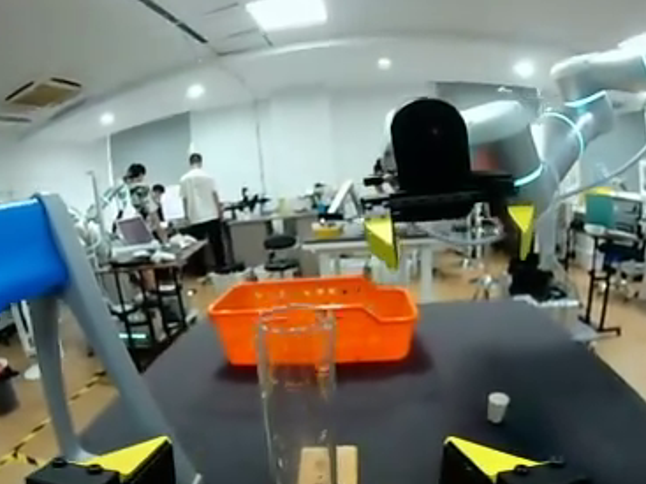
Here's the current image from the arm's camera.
For the spot at (159, 101) and the spot at (273, 273), how much farther from the camera is the first? A rough figure will do.
Answer: ~0.9 meters
For the spot at (37, 162) and the spot at (16, 110), how much farther from the camera is the first? A rough figure will do.
Answer: ~1.1 meters
For the spot at (331, 97) and the spot at (504, 48), how much farther from the camera is the first? A rough figure will do.
Answer: ~1.7 meters
Find the depth of the spot at (261, 129). A rough figure will do.
Answer: ~5.4 meters
How much distance lies between the spot at (16, 110) and the spot at (159, 101), point to point? A rough figure will do.
Answer: ~1.9 meters
